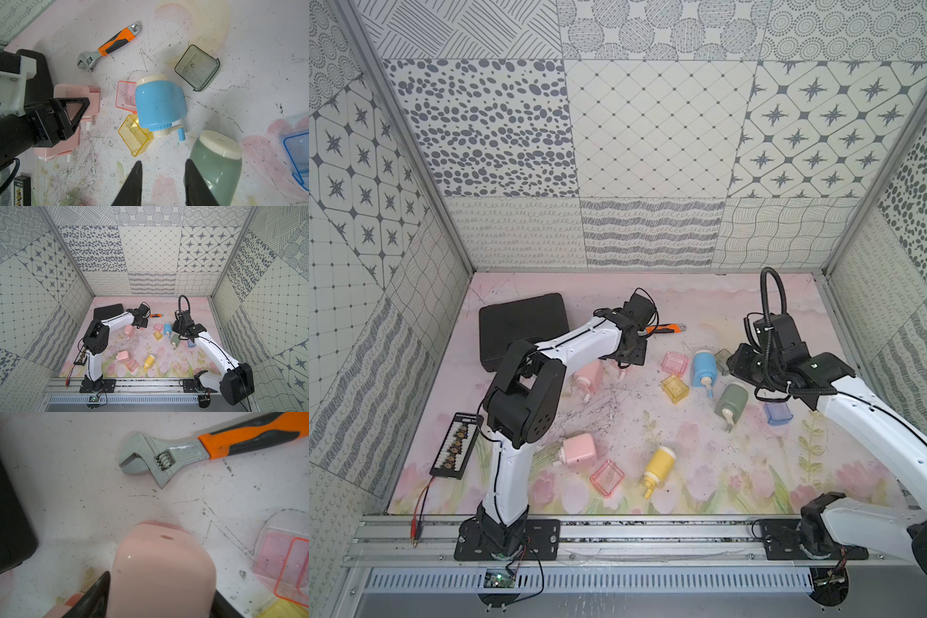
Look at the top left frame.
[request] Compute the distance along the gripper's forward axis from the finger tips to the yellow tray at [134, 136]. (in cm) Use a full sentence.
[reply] The remaining forward travel before the fingers are even with the yellow tray at [134, 136] is 15.5 centimeters.
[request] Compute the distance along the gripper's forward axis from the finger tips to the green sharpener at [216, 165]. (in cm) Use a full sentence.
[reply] The remaining forward travel before the fingers are even with the green sharpener at [216, 165] is 3.5 centimeters.
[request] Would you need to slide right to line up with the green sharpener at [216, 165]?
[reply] yes
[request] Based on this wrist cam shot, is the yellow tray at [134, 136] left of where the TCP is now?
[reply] yes
